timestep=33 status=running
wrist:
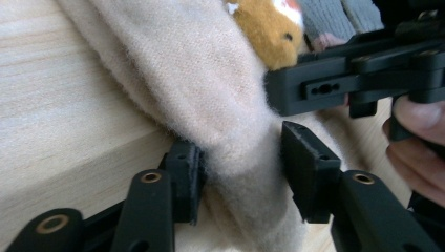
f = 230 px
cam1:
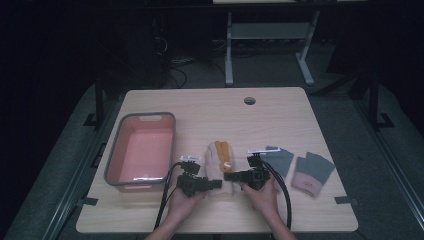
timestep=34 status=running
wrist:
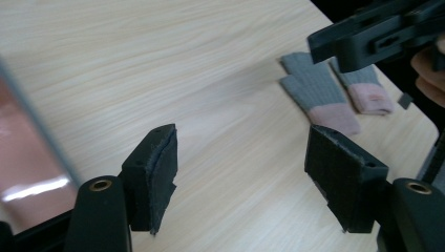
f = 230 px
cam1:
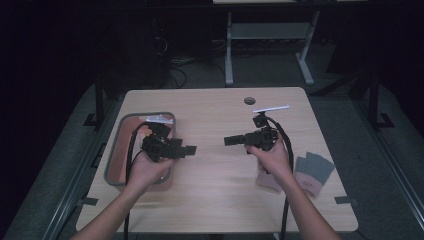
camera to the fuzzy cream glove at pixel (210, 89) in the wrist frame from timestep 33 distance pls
4 inches

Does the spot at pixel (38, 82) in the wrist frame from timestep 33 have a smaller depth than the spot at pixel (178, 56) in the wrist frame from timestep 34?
yep

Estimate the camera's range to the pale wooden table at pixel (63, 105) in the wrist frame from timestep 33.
3 inches

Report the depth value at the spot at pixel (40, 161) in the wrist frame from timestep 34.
8 inches

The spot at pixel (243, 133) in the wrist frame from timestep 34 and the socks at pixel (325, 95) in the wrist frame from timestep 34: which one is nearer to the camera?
the spot at pixel (243, 133) in the wrist frame from timestep 34

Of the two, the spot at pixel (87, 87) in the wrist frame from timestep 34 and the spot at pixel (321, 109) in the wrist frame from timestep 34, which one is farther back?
the spot at pixel (321, 109) in the wrist frame from timestep 34

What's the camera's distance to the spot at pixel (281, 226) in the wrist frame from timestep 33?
4 inches

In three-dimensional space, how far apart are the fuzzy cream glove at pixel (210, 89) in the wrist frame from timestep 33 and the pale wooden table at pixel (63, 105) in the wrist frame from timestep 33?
2 inches

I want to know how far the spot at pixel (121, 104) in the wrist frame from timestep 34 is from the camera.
10 inches

